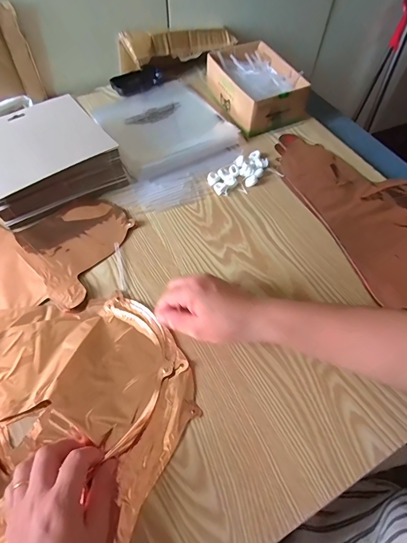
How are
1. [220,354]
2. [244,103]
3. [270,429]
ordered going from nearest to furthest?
[270,429]
[220,354]
[244,103]

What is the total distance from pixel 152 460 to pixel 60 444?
9.2cm

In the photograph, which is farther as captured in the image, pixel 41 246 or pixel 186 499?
pixel 41 246

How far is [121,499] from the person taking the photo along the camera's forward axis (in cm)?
31.7

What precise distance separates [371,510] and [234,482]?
0.20 metres

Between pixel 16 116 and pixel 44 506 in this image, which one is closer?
pixel 44 506

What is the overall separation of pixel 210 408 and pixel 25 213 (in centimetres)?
38.5

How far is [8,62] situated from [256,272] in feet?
1.98

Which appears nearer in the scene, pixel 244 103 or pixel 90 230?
pixel 90 230

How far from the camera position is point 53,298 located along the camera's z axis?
42.9cm

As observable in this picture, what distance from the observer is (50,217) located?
0.51 metres

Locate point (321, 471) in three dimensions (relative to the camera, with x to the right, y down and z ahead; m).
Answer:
(0.122, 0.206, 0.336)

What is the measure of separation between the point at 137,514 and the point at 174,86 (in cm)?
73.6

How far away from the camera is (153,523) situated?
0.31 m

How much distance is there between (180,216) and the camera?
0.52m

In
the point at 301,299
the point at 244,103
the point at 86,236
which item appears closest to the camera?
the point at 301,299

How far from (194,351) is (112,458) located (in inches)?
5.54

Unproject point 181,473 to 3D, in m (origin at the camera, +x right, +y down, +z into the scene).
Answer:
(-0.022, 0.205, 0.331)

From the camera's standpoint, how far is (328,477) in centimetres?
33.2

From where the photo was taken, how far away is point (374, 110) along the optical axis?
4.046 feet

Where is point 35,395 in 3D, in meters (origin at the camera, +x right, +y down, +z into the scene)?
(-0.188, 0.139, 0.363)

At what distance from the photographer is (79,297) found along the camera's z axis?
426 millimetres

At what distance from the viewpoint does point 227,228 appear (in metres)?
0.50
